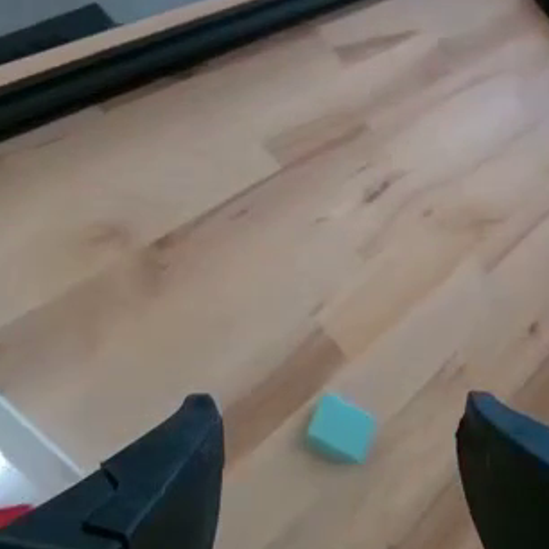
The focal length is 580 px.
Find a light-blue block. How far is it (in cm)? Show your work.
Location: (341, 427)
Opposite edges: (312, 416), (370, 444)
Size in pixels = sqrt((370 - 312)**2 + (444 - 416)**2) = 64 px
Physical size ~ 3.8 cm
Distance from the camera = focal length * physical size / size in pixels = 580 * 3.8 / 64 = 34.4 cm
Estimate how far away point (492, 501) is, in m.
0.090
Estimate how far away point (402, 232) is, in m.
0.428
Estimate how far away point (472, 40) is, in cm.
54.9
